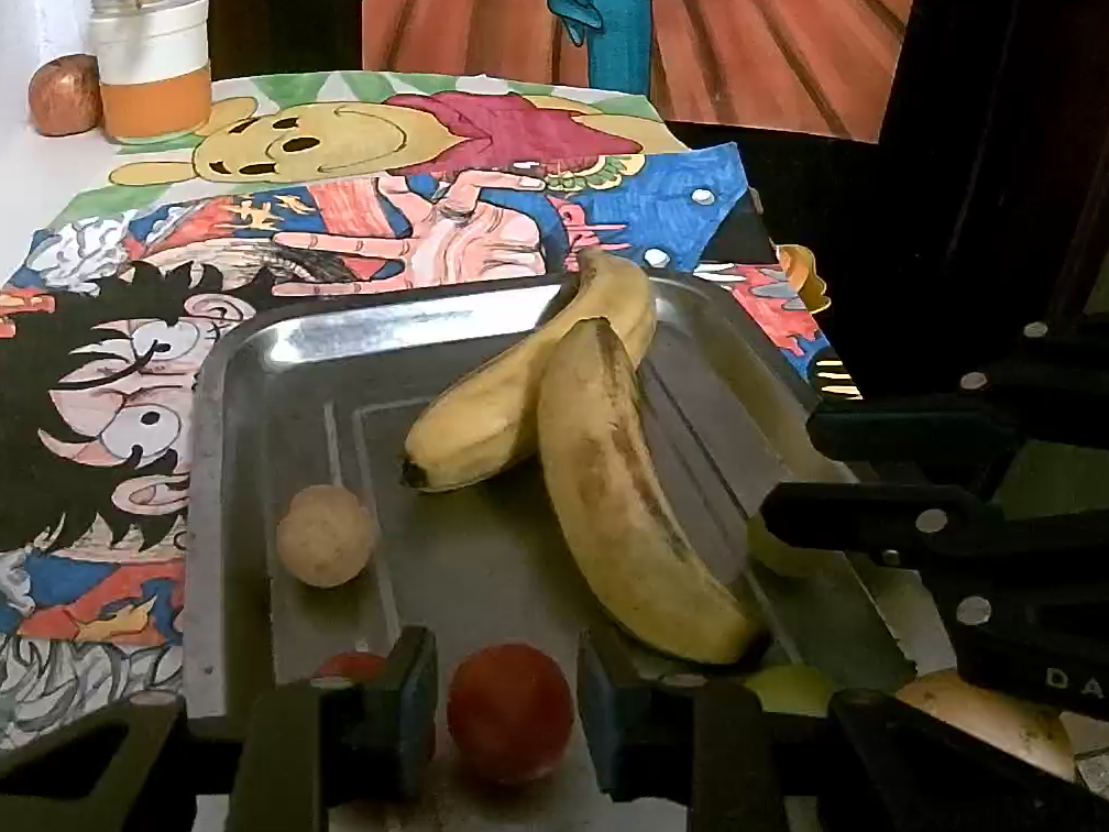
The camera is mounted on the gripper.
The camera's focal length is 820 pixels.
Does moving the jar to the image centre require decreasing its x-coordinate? No
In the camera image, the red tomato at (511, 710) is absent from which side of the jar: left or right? Left
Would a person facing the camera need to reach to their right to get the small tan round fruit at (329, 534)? Yes
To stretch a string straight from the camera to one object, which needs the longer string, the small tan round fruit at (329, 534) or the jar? The jar
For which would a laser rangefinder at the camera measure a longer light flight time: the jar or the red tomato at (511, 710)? The jar
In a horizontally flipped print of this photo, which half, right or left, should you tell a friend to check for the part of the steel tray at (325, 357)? Right
